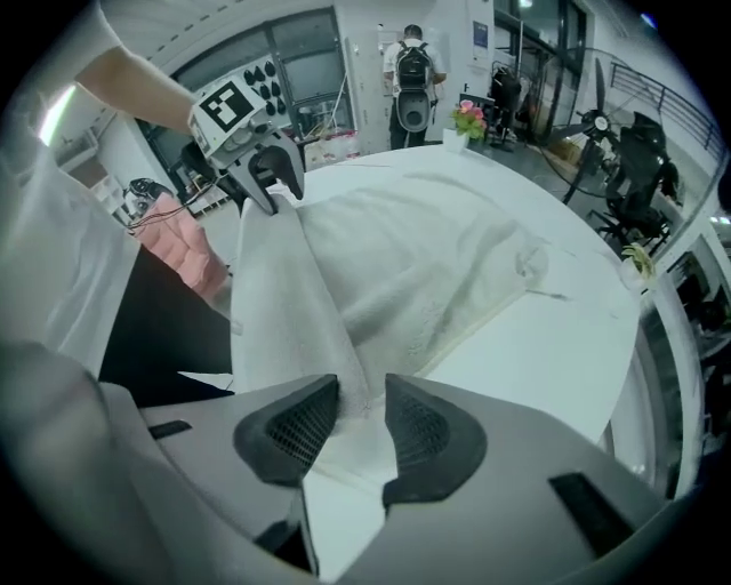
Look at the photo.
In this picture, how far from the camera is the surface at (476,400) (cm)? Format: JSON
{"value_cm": 6.2}
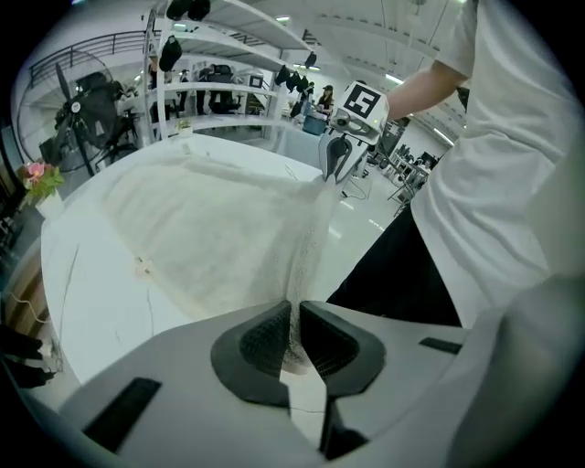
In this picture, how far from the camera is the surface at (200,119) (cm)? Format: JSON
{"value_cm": 107.9}
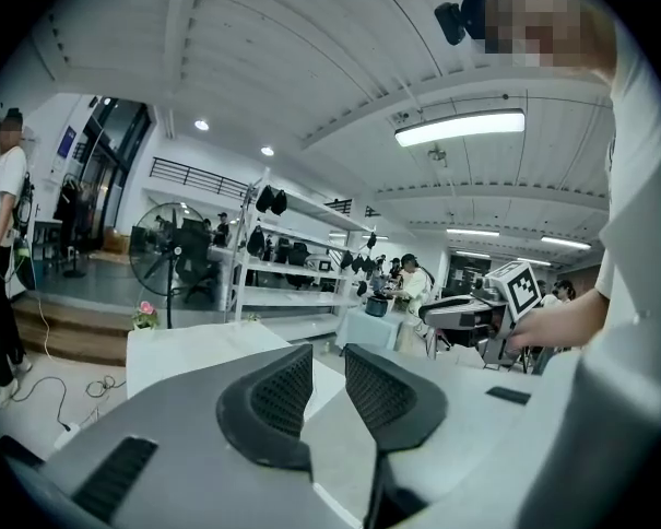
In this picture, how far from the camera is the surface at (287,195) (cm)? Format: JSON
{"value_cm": 166.9}
